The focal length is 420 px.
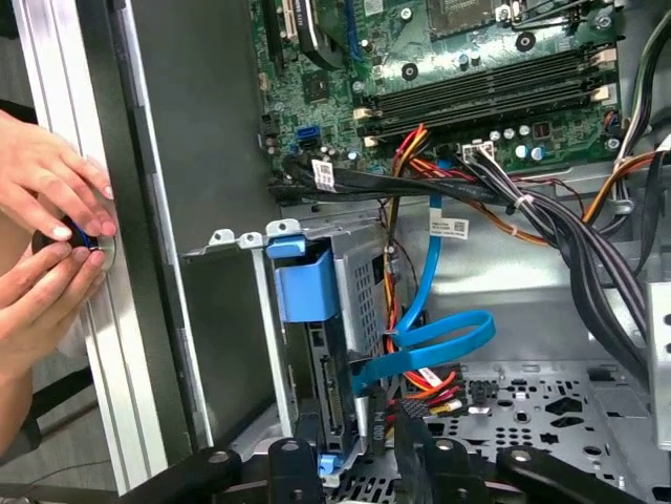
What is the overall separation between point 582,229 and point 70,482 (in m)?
2.39

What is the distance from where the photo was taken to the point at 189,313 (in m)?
0.21

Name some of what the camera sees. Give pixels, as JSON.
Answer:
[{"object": "smooth light-blue flat cable", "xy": [419, 357]}]

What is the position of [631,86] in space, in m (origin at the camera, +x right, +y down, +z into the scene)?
(0.182, -0.103, 0.251)

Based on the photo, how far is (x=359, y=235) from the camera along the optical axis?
9.00 inches

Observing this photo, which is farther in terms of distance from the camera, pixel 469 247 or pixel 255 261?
pixel 469 247

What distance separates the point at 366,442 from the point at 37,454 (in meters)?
2.39

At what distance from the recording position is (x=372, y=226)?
0.25 metres

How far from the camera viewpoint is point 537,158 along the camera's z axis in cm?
26.4

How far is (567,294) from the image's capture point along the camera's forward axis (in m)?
0.29

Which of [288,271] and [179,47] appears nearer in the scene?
[288,271]

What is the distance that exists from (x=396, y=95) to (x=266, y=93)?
0.11 m

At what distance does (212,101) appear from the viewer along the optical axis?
0.889 feet

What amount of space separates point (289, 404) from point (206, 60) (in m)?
0.22

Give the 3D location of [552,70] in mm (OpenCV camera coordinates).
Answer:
(136, -115, 255)

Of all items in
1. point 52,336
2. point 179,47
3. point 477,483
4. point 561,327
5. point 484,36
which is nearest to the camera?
point 477,483

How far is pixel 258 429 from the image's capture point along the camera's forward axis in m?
0.25

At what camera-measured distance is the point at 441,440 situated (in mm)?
116
